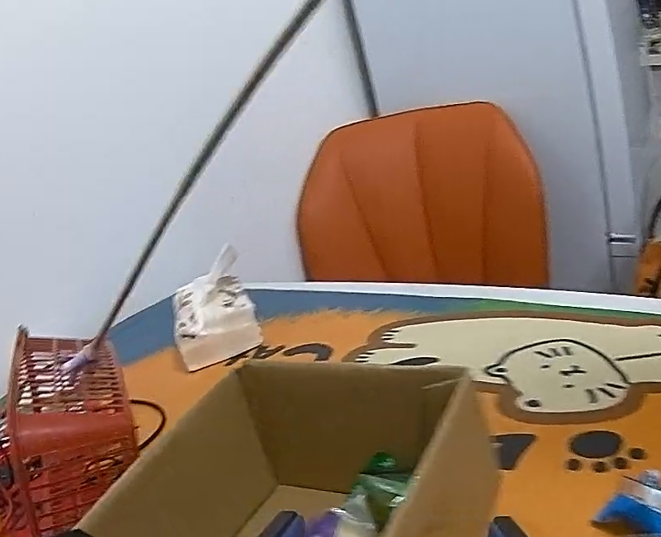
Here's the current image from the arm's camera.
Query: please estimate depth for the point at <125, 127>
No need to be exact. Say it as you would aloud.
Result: ninety-three centimetres
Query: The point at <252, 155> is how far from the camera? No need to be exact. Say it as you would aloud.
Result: one hundred thirteen centimetres
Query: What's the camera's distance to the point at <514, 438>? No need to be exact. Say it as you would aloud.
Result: forty centimetres
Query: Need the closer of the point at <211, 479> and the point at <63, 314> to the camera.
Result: the point at <211, 479>
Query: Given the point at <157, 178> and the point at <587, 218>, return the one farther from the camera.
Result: the point at <587, 218>
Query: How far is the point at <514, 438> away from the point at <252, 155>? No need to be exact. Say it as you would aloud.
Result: eighty-five centimetres
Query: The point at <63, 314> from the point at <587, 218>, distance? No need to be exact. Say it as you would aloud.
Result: ninety-six centimetres
